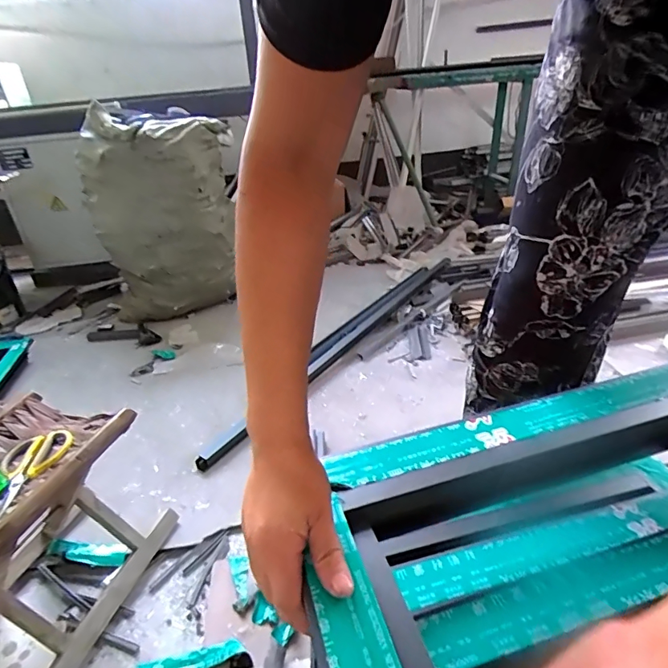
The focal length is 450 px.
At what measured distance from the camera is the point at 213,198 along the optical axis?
1451mm

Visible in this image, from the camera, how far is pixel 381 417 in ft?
3.590

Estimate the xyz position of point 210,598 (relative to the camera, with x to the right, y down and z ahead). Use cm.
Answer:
(-19.8, 42.4, 72.1)

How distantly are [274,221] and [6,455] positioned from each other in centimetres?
61.6

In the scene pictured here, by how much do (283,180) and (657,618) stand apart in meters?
0.330

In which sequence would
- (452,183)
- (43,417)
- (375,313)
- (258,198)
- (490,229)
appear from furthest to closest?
(452,183) > (490,229) > (375,313) > (43,417) > (258,198)

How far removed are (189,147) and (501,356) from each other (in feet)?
3.853

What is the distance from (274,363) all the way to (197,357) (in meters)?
1.118

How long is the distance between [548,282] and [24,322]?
1810mm

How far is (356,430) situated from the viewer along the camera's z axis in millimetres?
1054

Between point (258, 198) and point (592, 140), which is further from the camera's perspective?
point (592, 140)

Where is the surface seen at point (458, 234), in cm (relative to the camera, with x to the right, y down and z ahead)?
(55.6, -44.5, 201.9)

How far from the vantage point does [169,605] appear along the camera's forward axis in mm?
722

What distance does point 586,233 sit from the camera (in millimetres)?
440

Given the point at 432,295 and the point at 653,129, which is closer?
the point at 653,129

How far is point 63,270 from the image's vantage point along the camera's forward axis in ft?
6.620

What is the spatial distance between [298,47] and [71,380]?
1294 millimetres

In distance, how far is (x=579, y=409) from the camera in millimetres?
461

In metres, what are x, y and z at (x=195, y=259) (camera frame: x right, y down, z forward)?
(-0.454, -0.243, 1.474)

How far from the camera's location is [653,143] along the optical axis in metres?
0.402

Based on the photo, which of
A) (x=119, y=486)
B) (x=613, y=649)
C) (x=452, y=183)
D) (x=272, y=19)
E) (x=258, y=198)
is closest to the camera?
(x=613, y=649)

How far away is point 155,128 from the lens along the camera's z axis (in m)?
1.303

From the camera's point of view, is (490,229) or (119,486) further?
(490,229)
